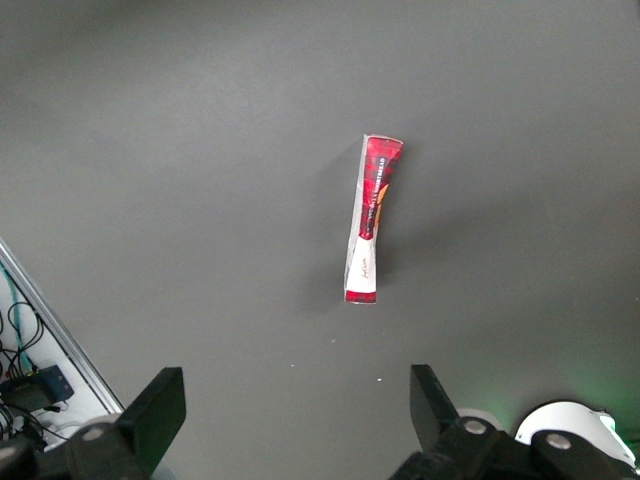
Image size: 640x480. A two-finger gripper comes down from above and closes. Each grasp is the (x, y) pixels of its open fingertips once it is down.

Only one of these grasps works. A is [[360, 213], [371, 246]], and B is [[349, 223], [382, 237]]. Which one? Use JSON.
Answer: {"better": "B", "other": "too_narrow"}

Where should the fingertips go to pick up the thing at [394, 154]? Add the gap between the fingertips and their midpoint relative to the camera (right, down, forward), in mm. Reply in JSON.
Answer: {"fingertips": [[349, 219], [385, 223]], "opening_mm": 46, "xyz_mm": [57, -30, 494]}

